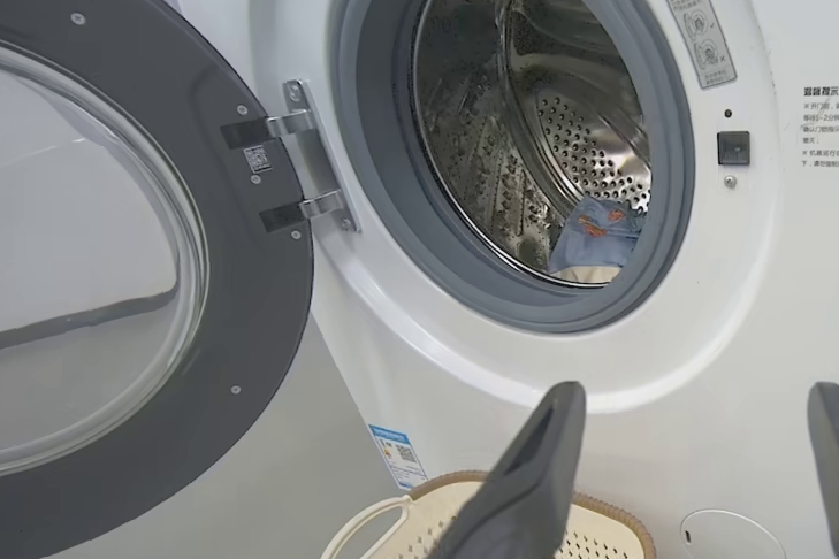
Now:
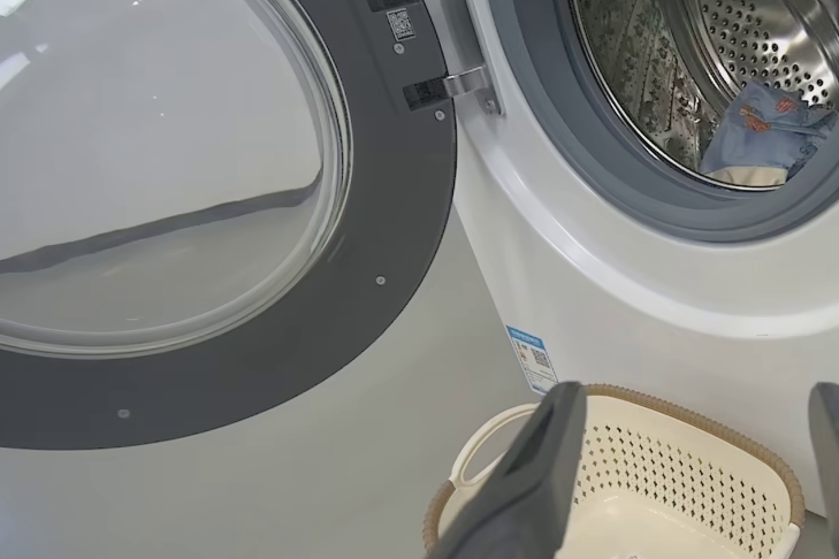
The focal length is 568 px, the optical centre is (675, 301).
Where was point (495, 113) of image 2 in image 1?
[351, 229]
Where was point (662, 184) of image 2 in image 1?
[510, 285]
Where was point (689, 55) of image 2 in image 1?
[537, 169]
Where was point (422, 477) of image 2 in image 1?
out of view
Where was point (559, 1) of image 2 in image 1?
[410, 134]
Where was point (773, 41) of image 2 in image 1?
[609, 158]
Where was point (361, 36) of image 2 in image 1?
[219, 170]
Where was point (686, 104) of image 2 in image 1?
[536, 211]
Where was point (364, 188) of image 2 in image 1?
[219, 304]
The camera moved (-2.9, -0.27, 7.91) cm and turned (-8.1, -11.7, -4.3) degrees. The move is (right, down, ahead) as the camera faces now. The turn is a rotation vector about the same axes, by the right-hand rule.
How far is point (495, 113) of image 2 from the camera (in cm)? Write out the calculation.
Match in image 1: (351, 229)
Lens distortion: small
Without the rotation = (351, 229) rotated by (8.1, 11.7, 4.3) degrees = (492, 136)
Shift in y = 136 − 113 = 23 px
Pixels from centre = 136 − 301 = -165 px
Depth = (focal length × move down − pixels from centre × move ahead) / shift = (568 × (-0.27) − (-165) × 7.91) / 23 = (-153.36 − (-1305.15)) / 23 = 1151.79 / 23 = 50.1 cm
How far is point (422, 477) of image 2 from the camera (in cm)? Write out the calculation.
Match in image 1: out of view, so can't triangulate
Depth ≈ 67.2 cm
